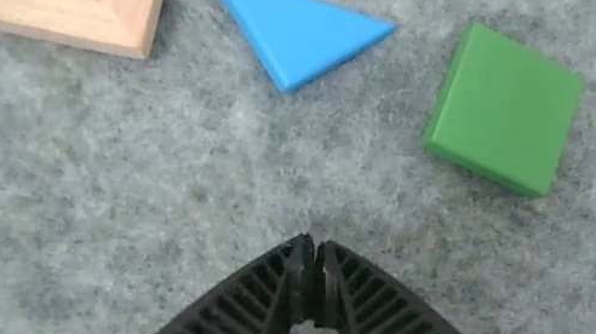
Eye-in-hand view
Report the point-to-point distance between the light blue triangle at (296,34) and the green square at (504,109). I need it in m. About 0.057 metres apart.
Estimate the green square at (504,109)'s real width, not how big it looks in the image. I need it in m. About 0.036 metres.
